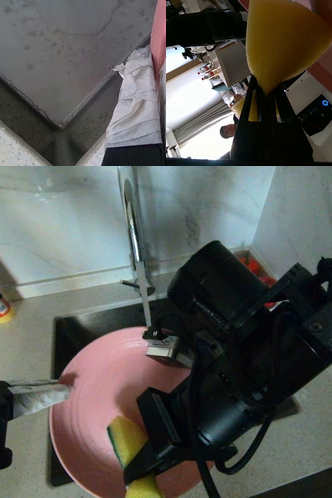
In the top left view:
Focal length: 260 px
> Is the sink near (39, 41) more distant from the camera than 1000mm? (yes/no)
no
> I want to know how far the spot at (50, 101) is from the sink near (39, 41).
Roughly 133mm in a straight line.
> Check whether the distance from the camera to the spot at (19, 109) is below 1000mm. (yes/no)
yes
